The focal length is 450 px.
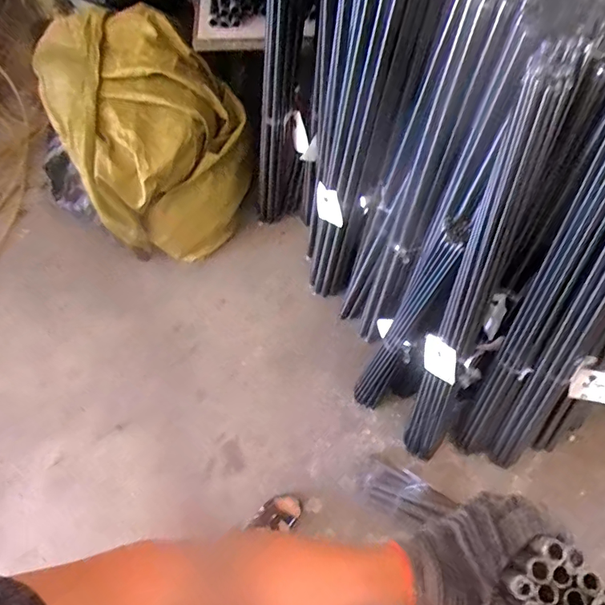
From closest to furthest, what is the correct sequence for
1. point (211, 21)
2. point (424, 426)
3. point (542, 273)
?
1. point (542, 273)
2. point (211, 21)
3. point (424, 426)

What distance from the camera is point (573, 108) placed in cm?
60.2

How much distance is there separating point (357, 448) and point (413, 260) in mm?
536

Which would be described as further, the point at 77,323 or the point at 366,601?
the point at 77,323

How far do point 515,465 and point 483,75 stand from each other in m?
0.943

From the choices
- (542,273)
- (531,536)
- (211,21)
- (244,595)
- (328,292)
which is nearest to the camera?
(244,595)

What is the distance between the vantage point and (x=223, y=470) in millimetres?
1164

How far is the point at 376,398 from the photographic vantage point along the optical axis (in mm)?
1184

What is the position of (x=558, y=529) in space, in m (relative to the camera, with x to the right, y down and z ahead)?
(0.199, 0.176, 0.340)

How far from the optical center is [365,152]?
90.1 cm

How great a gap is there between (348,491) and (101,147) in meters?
1.070

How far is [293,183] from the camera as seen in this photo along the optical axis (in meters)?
1.252

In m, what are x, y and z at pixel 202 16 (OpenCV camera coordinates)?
(-0.213, -0.608, 0.983)

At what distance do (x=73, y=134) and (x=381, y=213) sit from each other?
0.806 m

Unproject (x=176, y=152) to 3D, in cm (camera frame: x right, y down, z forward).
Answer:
(-31.1, -36.9, 112.6)

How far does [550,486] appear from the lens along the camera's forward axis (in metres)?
1.140

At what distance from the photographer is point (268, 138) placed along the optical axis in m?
1.076

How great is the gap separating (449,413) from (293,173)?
75.9 cm

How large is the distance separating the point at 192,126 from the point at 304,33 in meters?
0.367

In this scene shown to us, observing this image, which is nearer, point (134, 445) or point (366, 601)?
point (366, 601)

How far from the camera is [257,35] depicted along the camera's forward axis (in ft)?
3.365

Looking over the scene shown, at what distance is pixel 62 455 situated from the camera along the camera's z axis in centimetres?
119.9
